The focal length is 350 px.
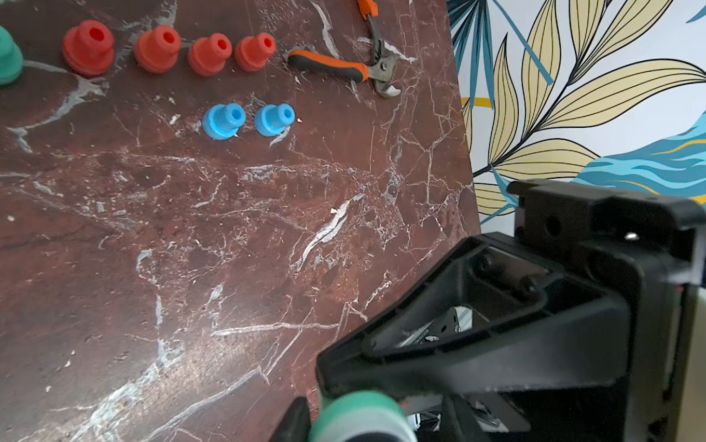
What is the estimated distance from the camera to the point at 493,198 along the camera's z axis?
0.701 meters

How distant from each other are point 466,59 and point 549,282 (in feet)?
2.179

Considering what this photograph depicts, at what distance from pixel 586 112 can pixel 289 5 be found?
1.596ft

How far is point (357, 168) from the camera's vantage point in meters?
0.438

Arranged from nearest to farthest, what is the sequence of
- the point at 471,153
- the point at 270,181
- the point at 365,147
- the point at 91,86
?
the point at 91,86
the point at 270,181
the point at 365,147
the point at 471,153

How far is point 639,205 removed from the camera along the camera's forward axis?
95 millimetres

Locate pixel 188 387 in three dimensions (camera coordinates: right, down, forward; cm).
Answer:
(-13.3, 12.7, 29.9)

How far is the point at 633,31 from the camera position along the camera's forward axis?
1.562 feet

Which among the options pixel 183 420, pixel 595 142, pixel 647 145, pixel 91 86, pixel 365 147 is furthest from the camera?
pixel 595 142

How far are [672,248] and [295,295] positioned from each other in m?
0.323

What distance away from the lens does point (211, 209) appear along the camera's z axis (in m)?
0.313

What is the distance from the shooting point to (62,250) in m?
0.245

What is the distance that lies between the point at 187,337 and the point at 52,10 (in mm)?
236

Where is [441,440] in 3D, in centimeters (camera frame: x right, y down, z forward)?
(2.3, 5.4, 9.1)

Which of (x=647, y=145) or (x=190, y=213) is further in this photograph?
(x=647, y=145)

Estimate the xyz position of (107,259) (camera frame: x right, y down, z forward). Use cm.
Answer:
(-17.4, 2.5, 26.2)

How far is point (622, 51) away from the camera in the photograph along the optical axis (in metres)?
0.491

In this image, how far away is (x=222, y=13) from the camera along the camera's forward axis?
12.64 inches

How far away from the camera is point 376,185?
46.2cm

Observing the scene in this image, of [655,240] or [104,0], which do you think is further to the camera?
[104,0]

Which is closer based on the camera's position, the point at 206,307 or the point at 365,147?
the point at 206,307

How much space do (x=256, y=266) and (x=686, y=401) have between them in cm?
30.9

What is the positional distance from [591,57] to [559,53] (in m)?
0.049
